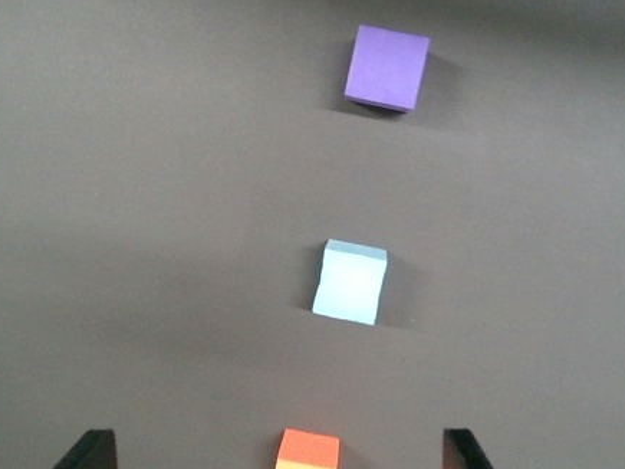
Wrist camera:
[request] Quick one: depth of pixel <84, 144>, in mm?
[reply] Approximately 575mm
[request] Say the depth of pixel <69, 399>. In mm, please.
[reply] Approximately 621mm
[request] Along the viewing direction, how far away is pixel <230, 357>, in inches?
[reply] Approximately 23.5in
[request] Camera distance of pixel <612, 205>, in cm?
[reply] Approximately 54.0cm
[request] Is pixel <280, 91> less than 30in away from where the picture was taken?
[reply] Yes
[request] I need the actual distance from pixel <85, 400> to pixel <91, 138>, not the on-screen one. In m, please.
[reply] Approximately 0.292m
